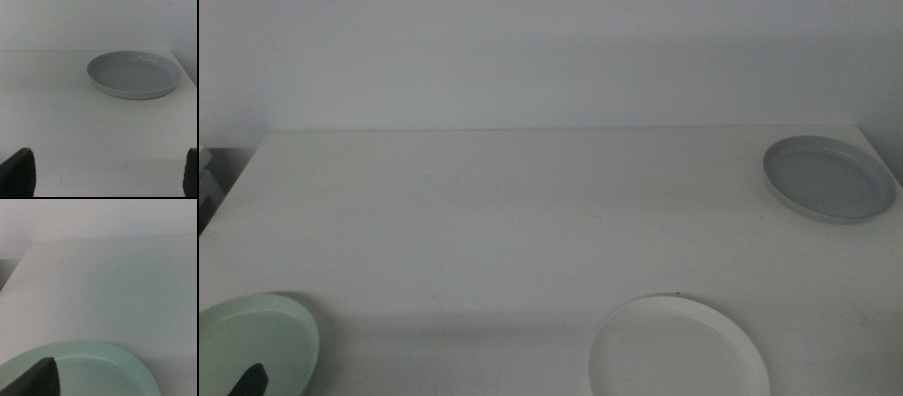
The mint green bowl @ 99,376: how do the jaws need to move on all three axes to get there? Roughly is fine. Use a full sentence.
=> In gripper coordinates, the offset from the fingertips to the mint green bowl @ 99,376 is 43 mm left, 105 mm down and 146 mm forward.
